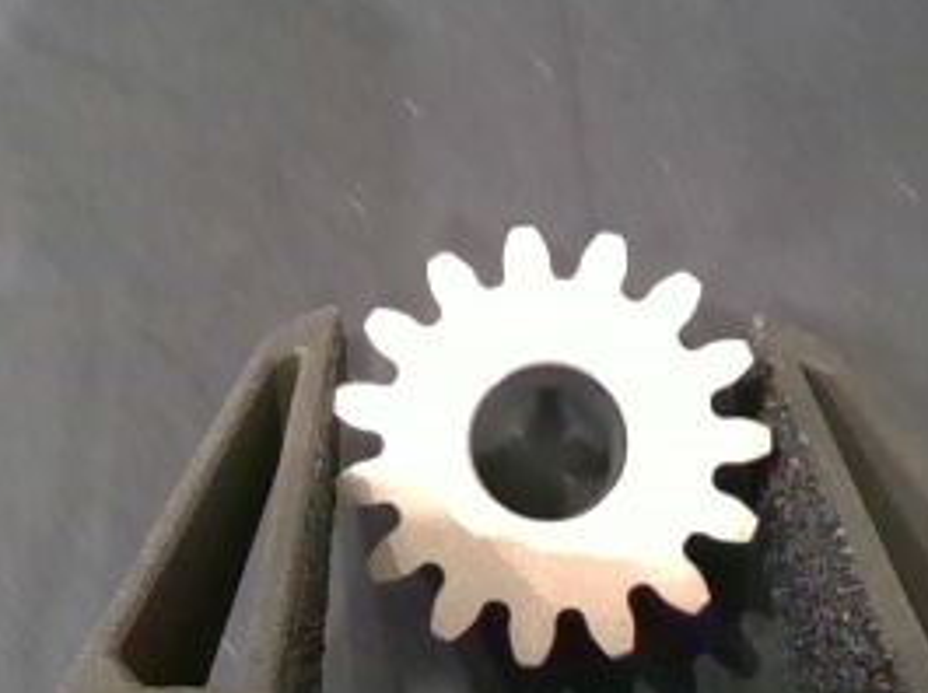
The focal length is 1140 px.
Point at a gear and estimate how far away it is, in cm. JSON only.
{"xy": [558, 439], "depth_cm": 13.2}
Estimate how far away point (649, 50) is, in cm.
13.9
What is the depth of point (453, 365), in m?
0.11
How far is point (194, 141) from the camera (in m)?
0.14
